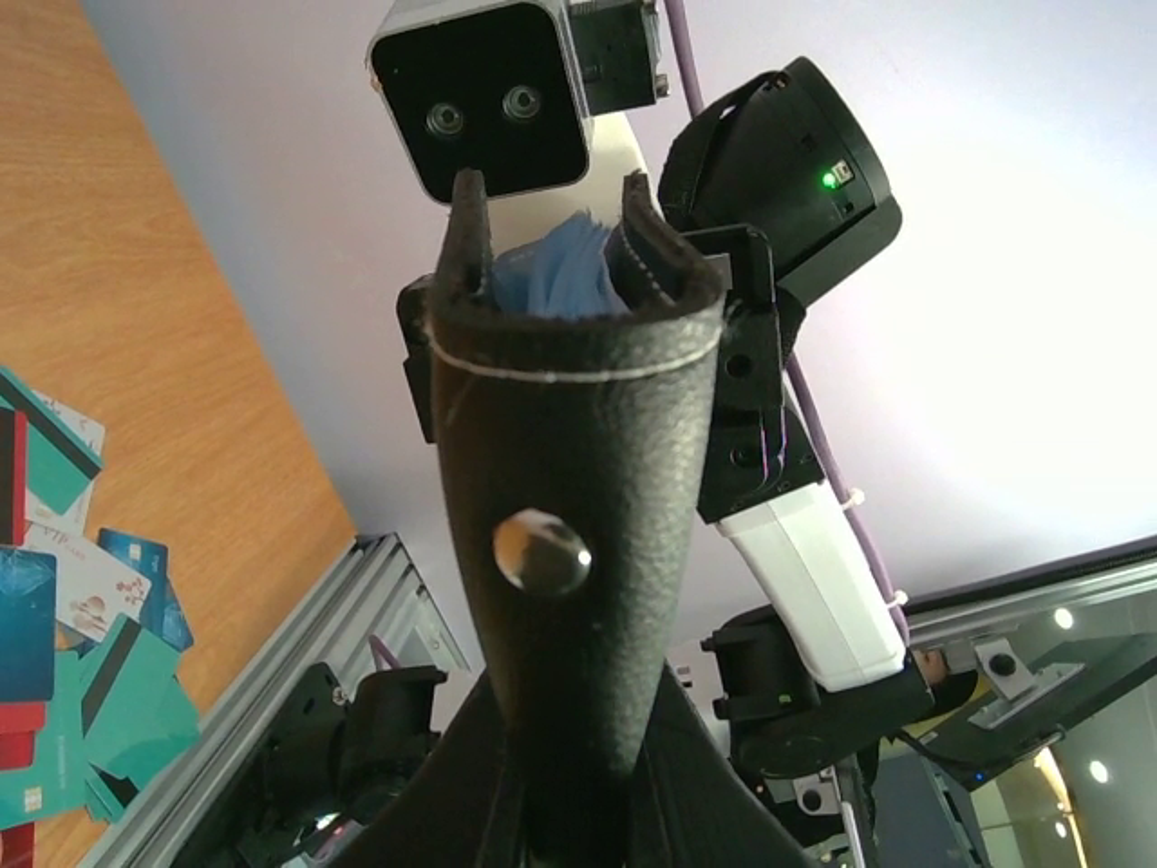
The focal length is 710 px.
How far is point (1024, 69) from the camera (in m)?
0.564
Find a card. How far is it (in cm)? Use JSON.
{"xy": [98, 588], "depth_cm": 43.9}
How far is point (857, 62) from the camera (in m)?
0.571
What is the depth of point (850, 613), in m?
0.355
